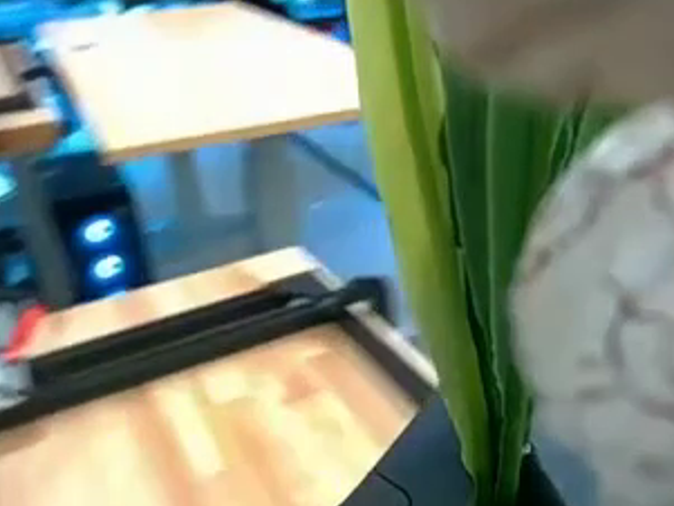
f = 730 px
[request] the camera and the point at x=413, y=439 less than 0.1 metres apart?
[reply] yes
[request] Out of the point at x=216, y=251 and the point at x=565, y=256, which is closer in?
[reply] the point at x=565, y=256
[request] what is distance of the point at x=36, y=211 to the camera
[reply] 1.65 metres
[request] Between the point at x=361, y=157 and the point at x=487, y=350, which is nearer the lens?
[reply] the point at x=487, y=350
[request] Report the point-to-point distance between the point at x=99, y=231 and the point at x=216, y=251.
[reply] 0.41 metres
